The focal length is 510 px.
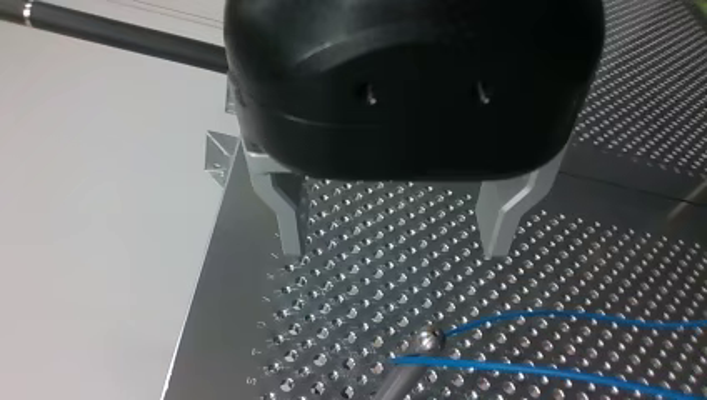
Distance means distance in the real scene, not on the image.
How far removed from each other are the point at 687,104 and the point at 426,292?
0.597 m

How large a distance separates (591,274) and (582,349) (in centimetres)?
8.6

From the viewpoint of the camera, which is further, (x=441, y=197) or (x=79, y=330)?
(x=441, y=197)

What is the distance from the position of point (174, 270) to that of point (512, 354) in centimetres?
26.4

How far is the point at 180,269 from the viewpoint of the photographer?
1.215 ft

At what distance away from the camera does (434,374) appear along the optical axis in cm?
36.3

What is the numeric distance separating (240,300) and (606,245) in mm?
356

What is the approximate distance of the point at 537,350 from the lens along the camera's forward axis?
39.8 cm

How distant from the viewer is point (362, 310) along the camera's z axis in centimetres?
38.0

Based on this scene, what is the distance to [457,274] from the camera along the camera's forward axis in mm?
427

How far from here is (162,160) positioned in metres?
0.435

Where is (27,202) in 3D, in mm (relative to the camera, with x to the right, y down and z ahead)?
(-241, -10, 370)

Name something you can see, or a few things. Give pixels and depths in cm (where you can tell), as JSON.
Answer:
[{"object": "upright post", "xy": [424, 342], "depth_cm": 19.6}, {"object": "blue cable", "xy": [551, 314]}]

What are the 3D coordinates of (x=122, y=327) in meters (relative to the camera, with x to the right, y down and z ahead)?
(-0.153, 0.072, 0.329)

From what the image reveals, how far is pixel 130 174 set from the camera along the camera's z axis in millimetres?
416

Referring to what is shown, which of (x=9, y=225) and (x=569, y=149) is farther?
(x=569, y=149)

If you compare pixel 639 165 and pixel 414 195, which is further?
pixel 639 165

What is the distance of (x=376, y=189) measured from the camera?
0.467m
